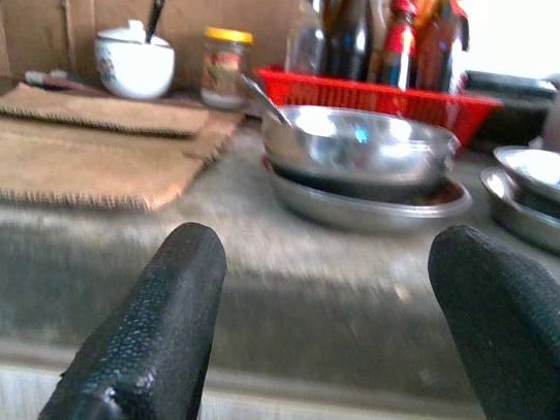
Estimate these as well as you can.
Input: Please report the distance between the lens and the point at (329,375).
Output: Somewhere near 25.3 centimetres.
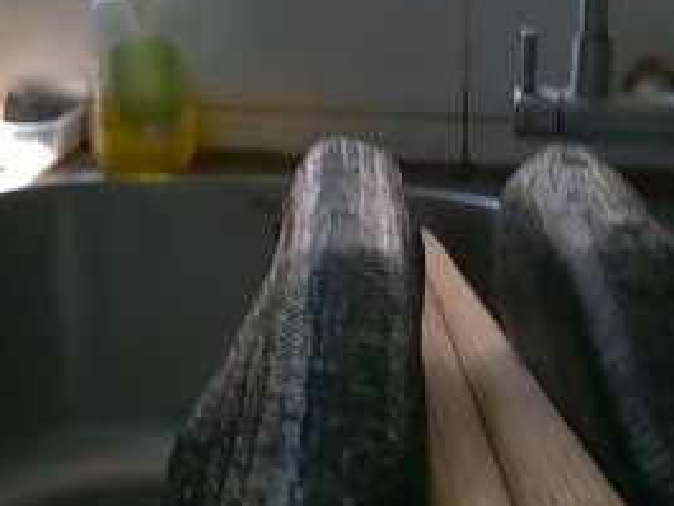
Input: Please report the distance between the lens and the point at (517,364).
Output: Somewhere near 8.1 centimetres.
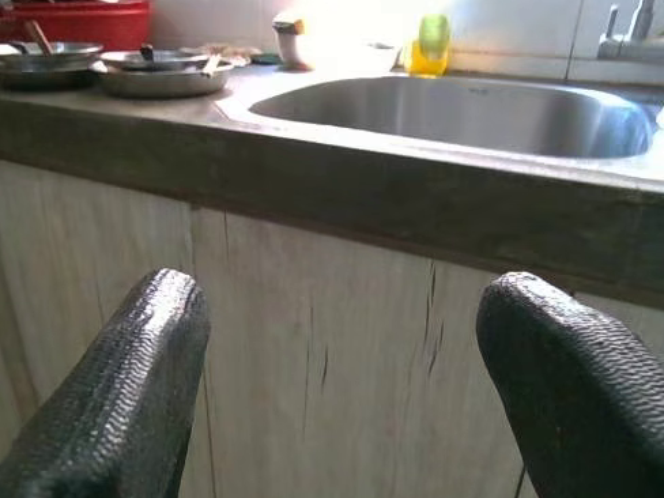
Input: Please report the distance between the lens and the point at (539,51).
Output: Somewhere near 90.2 centimetres.
